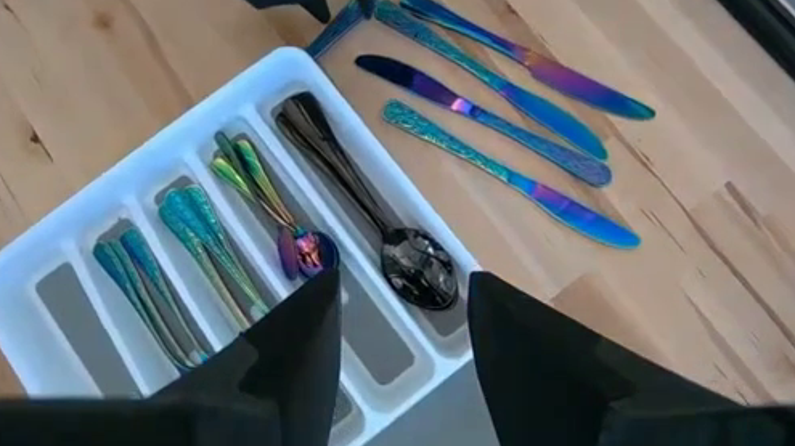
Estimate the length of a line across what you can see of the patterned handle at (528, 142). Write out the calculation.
Actual size ≈ 12.4 cm
Endpoints: (467, 115), (609, 179)
Apparent size = √((609 - 467)² + (179 - 115)²) = 156 px
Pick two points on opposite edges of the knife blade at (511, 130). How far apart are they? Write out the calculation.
Actual size ≈ 22.4 cm
Endpoints: (364, 56), (610, 180)
Apparent size = √((610 - 364)² + (180 - 56)²) = 275 px
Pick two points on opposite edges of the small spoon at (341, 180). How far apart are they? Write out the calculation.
Actual size ≈ 20.2 cm
Endpoints: (282, 111), (450, 305)
Apparent size = √((450 - 282)² + (305 - 111)²) = 257 px
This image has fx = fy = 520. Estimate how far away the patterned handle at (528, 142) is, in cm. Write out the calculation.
Distance = focal length × actual size / apparent size = 520 × 12.4 / 156 = 41.3 cm
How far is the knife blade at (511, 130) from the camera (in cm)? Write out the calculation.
Distance = focal length × actual size / apparent size = 520 × 22.4 / 275 = 42.4 cm
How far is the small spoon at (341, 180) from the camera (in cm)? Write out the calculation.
Distance = focal length × actual size / apparent size = 520 × 20.2 / 257 = 40.9 cm
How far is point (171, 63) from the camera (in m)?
0.45
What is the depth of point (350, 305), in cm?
40.2
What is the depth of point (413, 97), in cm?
43.5
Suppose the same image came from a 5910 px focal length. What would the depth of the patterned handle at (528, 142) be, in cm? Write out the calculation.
Distance = focal length × actual size / apparent size = 5910 × 12.4 / 156 = 469.8 cm
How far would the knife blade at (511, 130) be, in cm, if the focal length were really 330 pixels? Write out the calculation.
Distance = focal length × actual size / apparent size = 330 × 22.4 / 275 = 26.9 cm
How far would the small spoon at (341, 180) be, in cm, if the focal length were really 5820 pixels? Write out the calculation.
Distance = focal length × actual size / apparent size = 5820 × 20.2 / 257 = 457.4 cm
